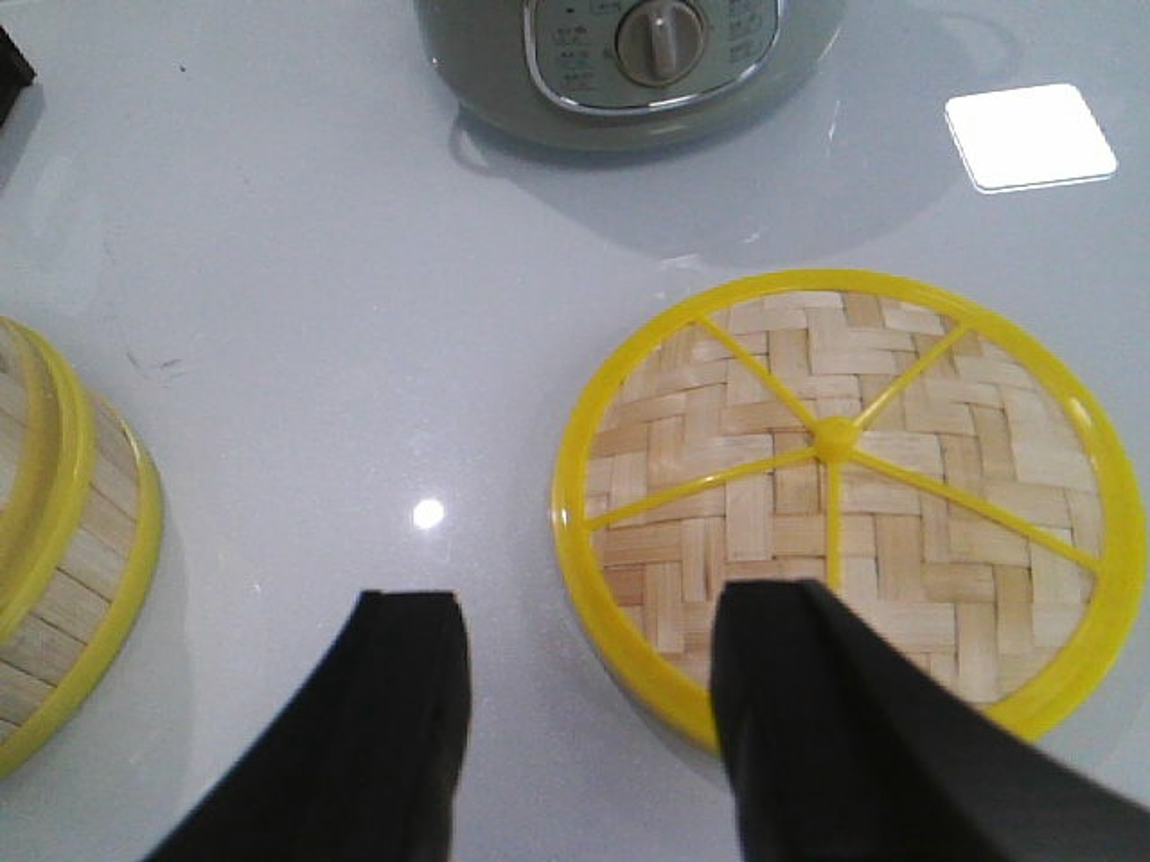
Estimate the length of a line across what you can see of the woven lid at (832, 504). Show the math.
Actual size ≈ 21.3 cm
Edges: (555, 511), (1136, 498)
Size in pixels = √((1136 - 555)² + (511 - 498)²) = 581 px
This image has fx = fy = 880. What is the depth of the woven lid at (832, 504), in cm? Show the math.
Depth = focal length · actual size / size in pixels = 880 · 21.3 / 581 = 32.3 cm
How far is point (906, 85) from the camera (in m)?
0.501
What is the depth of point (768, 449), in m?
0.334
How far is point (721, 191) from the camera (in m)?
0.472
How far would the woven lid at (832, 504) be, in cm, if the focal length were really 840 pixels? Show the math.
Depth = focal length · actual size / size in pixels = 840 · 21.3 / 581 = 30.8 cm
